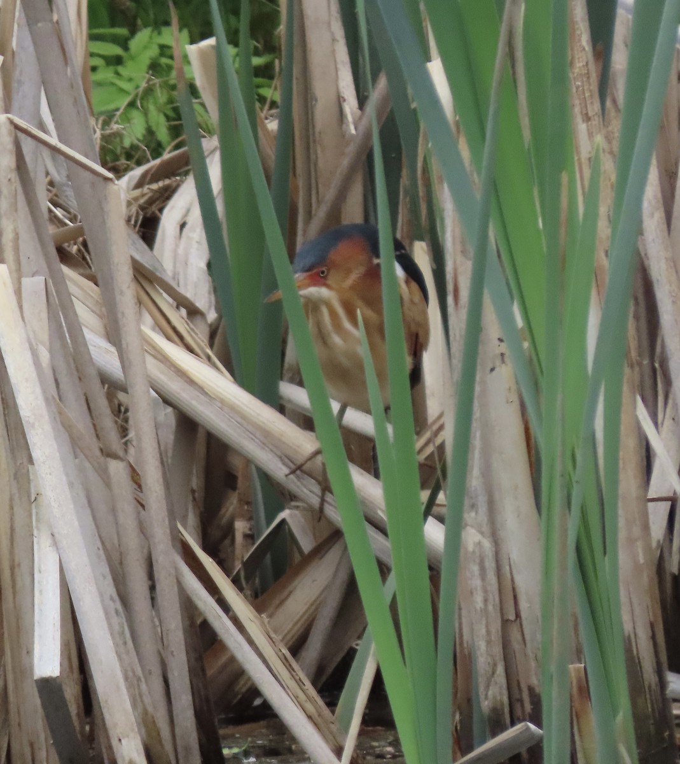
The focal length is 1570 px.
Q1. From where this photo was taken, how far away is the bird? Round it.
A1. 1.3 metres.

